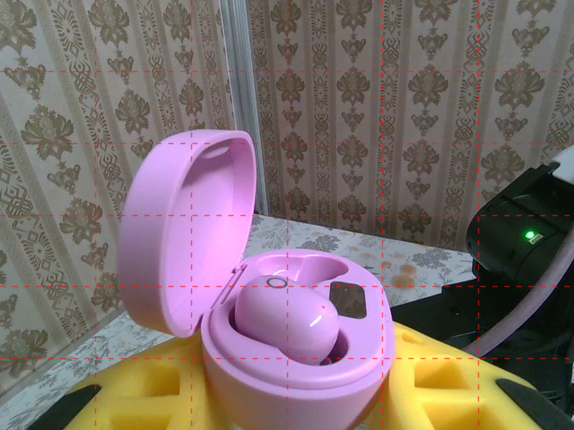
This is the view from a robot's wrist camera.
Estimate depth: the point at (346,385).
6.3 cm
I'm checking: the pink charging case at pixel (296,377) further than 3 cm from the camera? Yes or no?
Yes
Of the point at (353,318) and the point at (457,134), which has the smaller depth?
The point at (353,318)
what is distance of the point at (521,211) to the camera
20.8 cm
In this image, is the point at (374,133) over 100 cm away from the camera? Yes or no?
No
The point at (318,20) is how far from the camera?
66.5 cm
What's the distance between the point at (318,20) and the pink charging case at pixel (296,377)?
72.9 cm
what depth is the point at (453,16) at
56.5 cm
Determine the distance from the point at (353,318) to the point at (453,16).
65.2 cm
